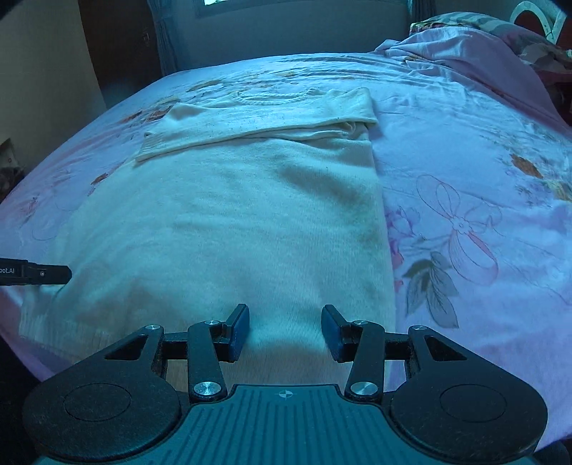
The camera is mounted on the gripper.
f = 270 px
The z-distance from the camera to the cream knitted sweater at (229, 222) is 22.9 cm.
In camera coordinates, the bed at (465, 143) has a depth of 29.6 cm.
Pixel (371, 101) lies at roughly 39.4 cm from the camera.
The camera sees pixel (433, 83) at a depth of 53.1 cm.
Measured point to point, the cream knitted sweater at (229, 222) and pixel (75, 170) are 47.3 cm apart.
